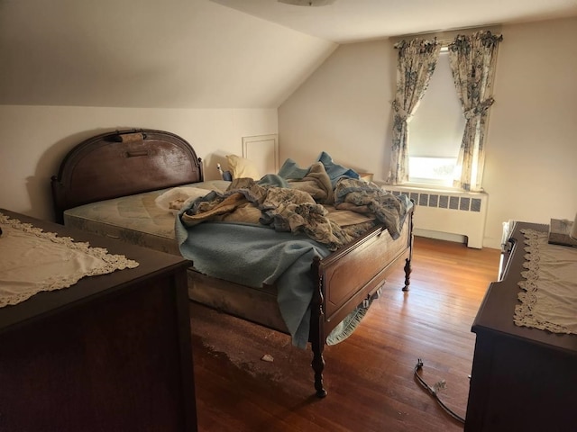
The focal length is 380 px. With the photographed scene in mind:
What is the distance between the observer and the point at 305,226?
2.11 meters

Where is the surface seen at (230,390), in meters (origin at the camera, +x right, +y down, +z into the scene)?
(-0.31, 0.94, 2.05)

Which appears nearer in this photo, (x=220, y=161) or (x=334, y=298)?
(x=334, y=298)

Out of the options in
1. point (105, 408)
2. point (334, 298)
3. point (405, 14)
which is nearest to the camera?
point (105, 408)

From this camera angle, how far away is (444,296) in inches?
124

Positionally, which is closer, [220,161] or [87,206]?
[87,206]

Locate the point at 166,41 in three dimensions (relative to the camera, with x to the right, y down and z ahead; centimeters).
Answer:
(-100, -142, 312)

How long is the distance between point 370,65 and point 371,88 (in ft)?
0.90

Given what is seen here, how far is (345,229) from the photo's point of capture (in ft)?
7.72

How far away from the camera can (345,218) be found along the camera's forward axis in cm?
254

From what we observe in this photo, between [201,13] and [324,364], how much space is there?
2.71 metres

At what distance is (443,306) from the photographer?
9.75ft

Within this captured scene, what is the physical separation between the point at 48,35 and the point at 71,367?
236cm

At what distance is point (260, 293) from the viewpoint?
2.04 metres

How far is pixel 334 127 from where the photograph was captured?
5074 millimetres

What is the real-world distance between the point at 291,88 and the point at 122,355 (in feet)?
15.1

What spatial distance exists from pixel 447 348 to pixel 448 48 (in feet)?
10.5

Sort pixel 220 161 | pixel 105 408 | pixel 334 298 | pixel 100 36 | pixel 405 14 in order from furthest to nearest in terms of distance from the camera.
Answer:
pixel 220 161, pixel 405 14, pixel 100 36, pixel 334 298, pixel 105 408

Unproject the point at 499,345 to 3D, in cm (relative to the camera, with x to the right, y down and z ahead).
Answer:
(55, 34, 100)

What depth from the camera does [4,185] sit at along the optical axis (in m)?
2.88

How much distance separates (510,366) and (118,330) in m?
1.11

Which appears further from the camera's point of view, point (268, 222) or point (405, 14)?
point (405, 14)

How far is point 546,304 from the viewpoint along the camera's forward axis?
1140 mm
